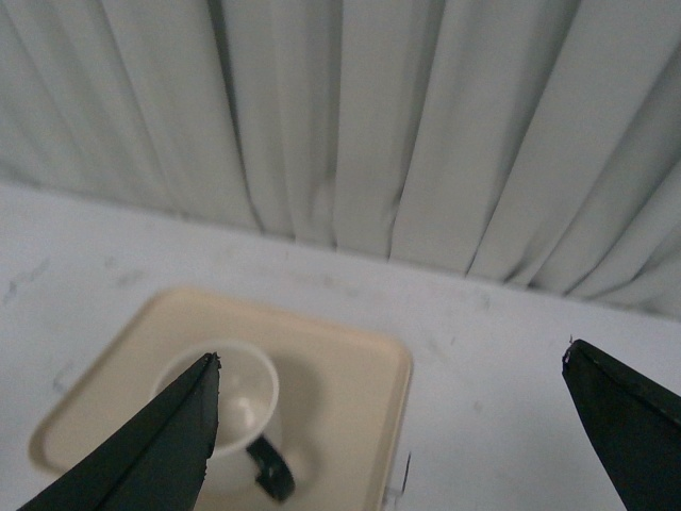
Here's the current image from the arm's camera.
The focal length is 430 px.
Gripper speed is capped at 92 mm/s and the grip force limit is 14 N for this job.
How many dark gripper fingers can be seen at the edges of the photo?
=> Two fingers
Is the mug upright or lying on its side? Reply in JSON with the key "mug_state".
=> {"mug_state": "upright"}
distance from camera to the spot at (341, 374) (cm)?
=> 44.1
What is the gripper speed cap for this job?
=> The gripper speed is capped at 92 mm/s.
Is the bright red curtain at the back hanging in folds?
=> The curtain does hang in folds, but it is pale grey or white, not bright red.
